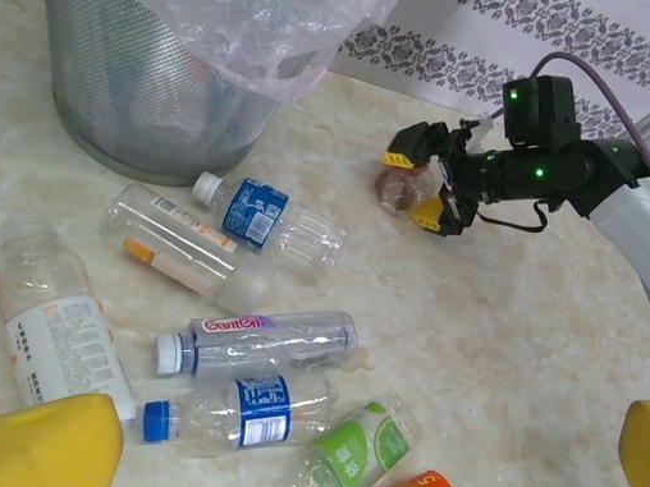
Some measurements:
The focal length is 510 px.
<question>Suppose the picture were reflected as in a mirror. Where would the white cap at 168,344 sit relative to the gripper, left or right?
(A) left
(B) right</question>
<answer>B</answer>
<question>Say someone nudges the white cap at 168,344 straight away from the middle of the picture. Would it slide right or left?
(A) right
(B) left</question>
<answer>B</answer>
